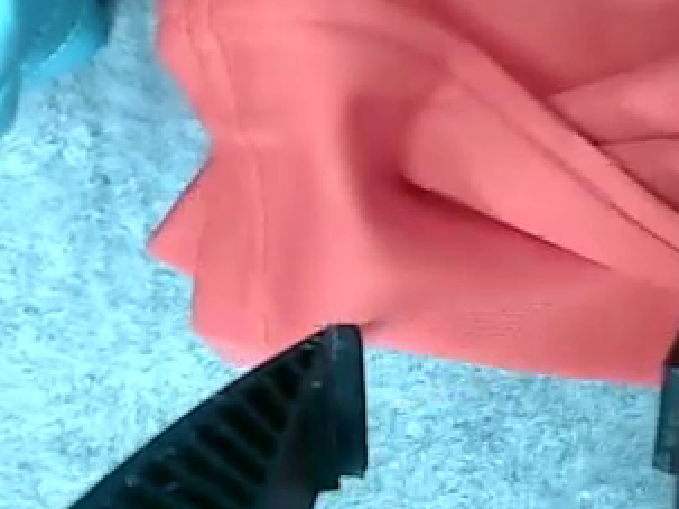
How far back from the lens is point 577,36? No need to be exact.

0.16 m

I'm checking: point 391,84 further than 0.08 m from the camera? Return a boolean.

true

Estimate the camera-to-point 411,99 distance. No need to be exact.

0.16 m

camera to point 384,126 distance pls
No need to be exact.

0.16 m

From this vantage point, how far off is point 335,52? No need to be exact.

0.16 m

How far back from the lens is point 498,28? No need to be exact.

0.16 m

